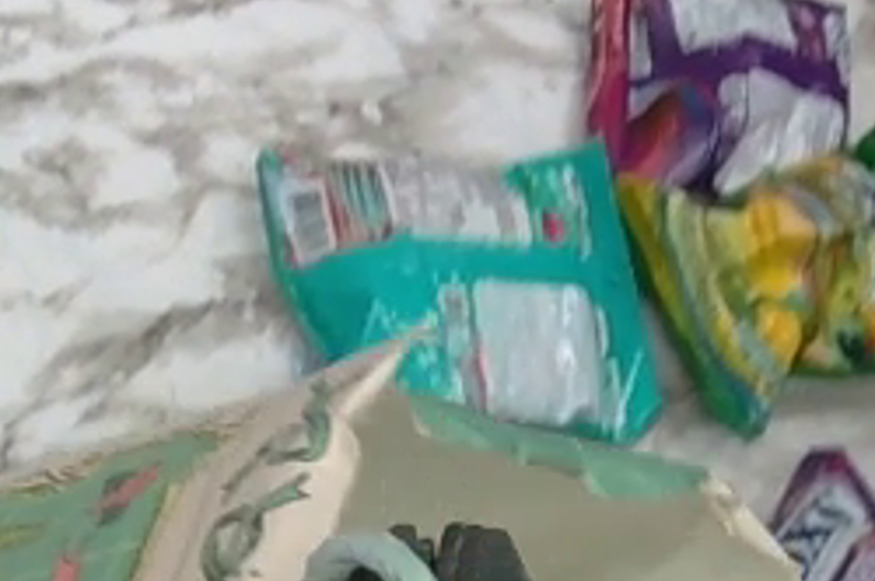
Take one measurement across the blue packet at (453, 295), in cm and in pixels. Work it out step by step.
Real size ≈ 14.6 cm
Opposite edges: (288, 299), (634, 291)
Apparent size = √((634 − 288)² + (299 − 291)²) = 346 px
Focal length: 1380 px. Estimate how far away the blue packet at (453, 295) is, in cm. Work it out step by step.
Depth = focal length × real size ÷ apparent size = 1380 × 14.6 ÷ 346 = 58.2 cm
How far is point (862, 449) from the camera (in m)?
0.618
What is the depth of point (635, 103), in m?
0.645
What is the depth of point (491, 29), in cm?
65.8
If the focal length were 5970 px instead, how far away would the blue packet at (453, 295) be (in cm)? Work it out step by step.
Depth = focal length × real size ÷ apparent size = 5970 × 14.6 ÷ 346 = 251.9 cm
